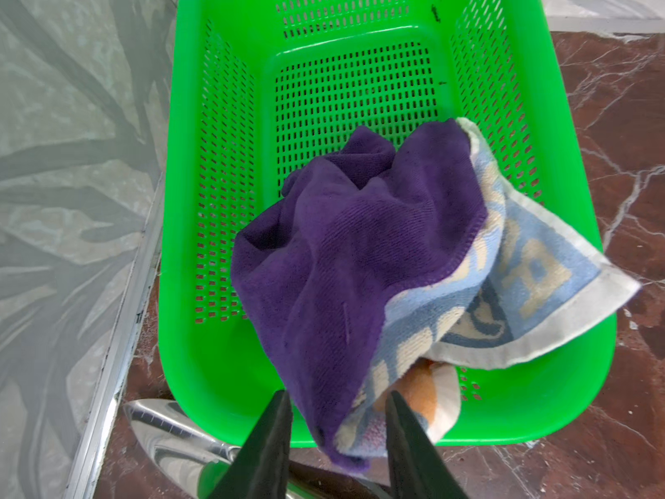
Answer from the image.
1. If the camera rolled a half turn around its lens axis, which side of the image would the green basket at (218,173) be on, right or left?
Right
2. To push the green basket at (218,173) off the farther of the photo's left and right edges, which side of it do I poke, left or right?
Left
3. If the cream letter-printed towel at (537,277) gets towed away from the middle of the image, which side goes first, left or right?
Right
